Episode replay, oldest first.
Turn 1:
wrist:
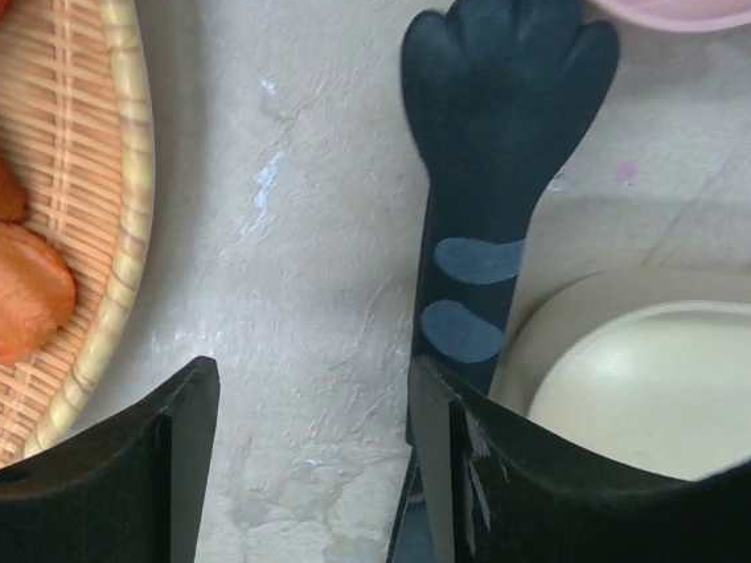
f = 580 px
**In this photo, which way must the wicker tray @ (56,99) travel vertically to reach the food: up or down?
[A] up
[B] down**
B

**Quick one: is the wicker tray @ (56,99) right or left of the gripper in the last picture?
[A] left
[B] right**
A

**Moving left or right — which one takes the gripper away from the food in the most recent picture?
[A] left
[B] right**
B

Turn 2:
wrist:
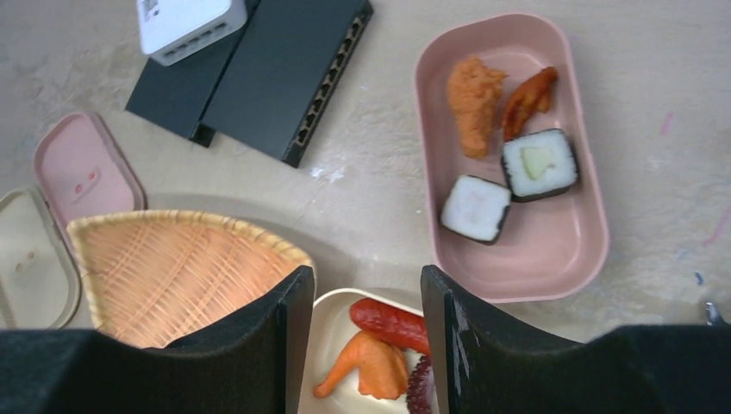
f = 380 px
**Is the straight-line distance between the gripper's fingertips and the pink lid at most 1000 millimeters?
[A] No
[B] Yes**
B

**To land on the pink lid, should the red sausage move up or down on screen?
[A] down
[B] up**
B

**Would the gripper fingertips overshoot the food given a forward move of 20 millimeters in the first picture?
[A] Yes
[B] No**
B

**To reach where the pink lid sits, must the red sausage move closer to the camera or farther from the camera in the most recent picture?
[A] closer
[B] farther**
B

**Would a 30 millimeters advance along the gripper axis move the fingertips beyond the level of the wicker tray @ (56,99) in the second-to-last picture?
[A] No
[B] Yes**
A

